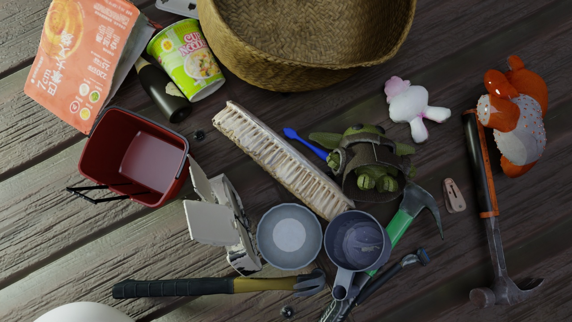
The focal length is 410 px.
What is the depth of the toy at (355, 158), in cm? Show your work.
Edge pixels: (309, 135), (414, 175)
Physical span parallel to the image plane ≈ 17.5 cm
Span in pixels = √((414 - 309)² + (175 - 135)²) = 112 px
Distance from the camera = focal length × physical span / span in pixels = 410 × 17.5 / 112 = 64.1 cm
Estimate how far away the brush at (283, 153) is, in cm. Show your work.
Edge pixels: (221, 110), (344, 211)
Physical span parallel to the image plane ≈ 25.7 cm
Span in pixels = √((344 - 221)² + (211 - 110)²) = 159 px
Distance from the camera = focal length × physical span / span in pixels = 410 × 25.7 / 159 = 66.3 cm
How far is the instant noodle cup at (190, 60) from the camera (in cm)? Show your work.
Edge pixels: (167, 26), (203, 98)
Physical span parallel to the image plane ≈ 13.3 cm
Span in pixels = √((203 - 167)² + (98 - 26)²) = 80 px
Distance from the camera = focal length × physical span / span in pixels = 410 × 13.3 / 80 = 68.2 cm
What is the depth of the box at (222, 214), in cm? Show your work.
Edge pixels: (188, 154), (260, 270)
Physical span parallel to the image plane ≈ 19.6 cm
Span in pixels = √((260 - 188)² + (270 - 154)²) = 137 px
Distance from the camera = focal length × physical span / span in pixels = 410 × 19.6 / 137 = 58.7 cm
